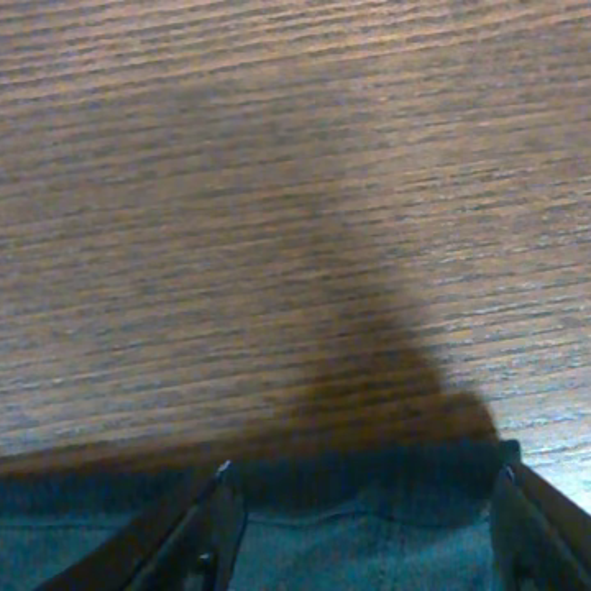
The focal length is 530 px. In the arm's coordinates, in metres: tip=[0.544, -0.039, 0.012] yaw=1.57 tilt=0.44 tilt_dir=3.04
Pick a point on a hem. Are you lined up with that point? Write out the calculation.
Hem: at (371, 485)
Spot straight below the gripper: (358, 462)
Gap right in the image ≈ 0.003 m
Gap up in the image ≈ -0.005 m
Image right, in the arm's axes = (cos(yaw), sin(yaw)) = (cos(1.57), sin(1.57)) = (0.001, 1.000)
Image up, in the arm's axes = (-sin(yaw), cos(yaw)) = (-1.000, 0.001)
Move = gap right * image right + gap up * image up = 0.003 * (0.001, 1.000) + (-0.005) * (-1.000, 0.001) = (0.005, 0.003) m
Goal = tip + move = (0.544, -0.039) + (0.005, 0.003) = (0.549, -0.036) m
Distance to move = sqrt(0.005^2 + 0.003^2) = 0.006 m
Lined up (within 0.02 m)? 0.006 < 0.02, so yes
